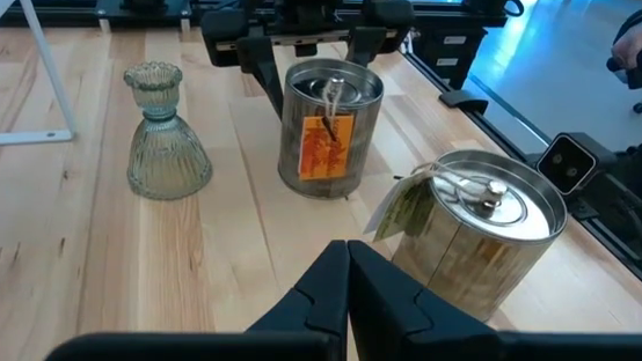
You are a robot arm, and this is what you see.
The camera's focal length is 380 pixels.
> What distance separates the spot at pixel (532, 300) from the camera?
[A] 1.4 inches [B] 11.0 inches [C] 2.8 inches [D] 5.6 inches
[B]
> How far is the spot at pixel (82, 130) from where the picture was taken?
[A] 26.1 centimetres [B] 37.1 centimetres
[B]
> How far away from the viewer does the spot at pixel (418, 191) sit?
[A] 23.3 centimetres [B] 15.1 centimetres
[A]
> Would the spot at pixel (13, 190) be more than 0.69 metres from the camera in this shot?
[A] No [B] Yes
[A]
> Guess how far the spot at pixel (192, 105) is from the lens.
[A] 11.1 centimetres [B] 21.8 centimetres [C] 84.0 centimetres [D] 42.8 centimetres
[D]
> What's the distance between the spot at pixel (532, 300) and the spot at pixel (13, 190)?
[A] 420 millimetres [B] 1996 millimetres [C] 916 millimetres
[A]
